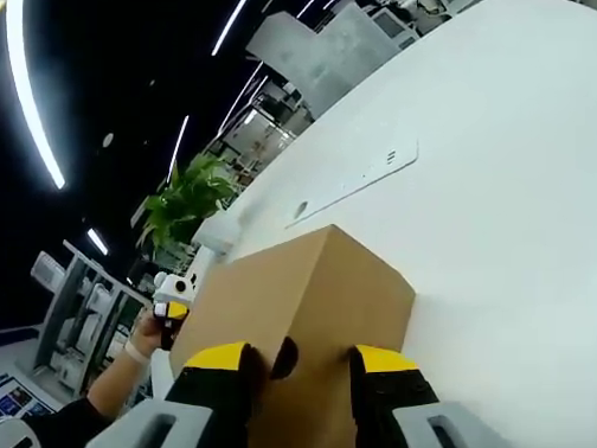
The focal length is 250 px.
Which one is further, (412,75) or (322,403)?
(412,75)

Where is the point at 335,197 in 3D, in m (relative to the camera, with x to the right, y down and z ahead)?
(0.058, -0.041, 0.380)

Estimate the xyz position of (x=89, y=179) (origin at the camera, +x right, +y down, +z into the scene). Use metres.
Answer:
(-2.944, -0.672, 2.547)

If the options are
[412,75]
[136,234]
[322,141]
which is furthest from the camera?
[136,234]

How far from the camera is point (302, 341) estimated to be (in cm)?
10.6

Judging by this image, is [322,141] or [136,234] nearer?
[322,141]

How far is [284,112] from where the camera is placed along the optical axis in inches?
185.91

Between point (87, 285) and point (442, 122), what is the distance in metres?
3.59

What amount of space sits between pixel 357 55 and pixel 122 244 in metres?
5.01

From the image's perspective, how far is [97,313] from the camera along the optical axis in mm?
2202

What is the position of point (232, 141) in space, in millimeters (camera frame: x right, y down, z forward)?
(-1279, -1629, 4586)

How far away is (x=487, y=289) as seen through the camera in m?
0.12

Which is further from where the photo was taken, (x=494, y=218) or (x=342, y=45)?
(x=342, y=45)

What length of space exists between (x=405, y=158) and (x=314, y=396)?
0.28m

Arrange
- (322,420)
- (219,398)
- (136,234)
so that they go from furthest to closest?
1. (136,234)
2. (322,420)
3. (219,398)

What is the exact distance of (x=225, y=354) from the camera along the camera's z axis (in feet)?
0.31

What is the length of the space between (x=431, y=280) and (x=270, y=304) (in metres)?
0.12

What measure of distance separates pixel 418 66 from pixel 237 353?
0.57m

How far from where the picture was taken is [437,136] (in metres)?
0.25

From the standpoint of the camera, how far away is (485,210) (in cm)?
15.1

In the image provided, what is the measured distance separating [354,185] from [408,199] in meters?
0.12

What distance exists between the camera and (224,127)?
189.20 inches

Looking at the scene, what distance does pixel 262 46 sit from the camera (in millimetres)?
4234
